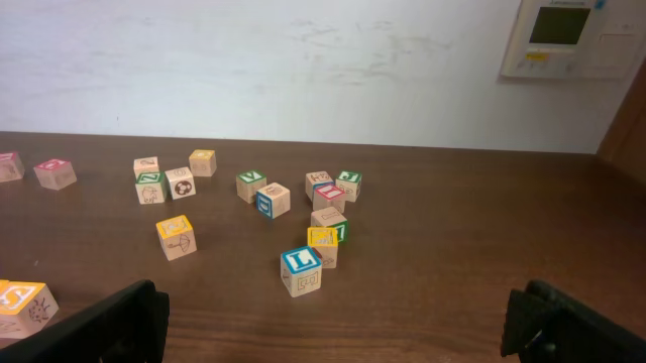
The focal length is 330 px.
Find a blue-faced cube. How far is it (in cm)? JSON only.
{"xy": [273, 195], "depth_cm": 40.1}
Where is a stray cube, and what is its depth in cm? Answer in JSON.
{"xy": [301, 270], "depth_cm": 29.3}
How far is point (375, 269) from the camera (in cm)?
34.1
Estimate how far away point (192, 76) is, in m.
0.562
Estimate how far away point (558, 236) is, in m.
0.406
